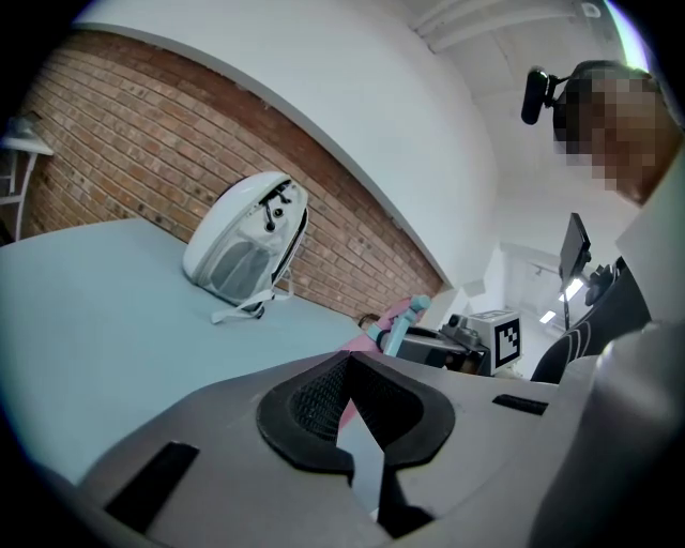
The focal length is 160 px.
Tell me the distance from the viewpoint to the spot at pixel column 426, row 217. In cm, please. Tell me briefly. About 92 cm from the camera.
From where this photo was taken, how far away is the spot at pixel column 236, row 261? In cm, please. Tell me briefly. Looks like 35 cm.
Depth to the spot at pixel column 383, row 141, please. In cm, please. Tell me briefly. Maybe 64 cm.
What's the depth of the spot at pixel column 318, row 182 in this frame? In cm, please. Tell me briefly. Estimated at 70 cm.
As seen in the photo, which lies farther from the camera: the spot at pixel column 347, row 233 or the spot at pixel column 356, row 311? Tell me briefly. I think the spot at pixel column 356, row 311.
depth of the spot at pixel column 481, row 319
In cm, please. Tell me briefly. 17 cm.
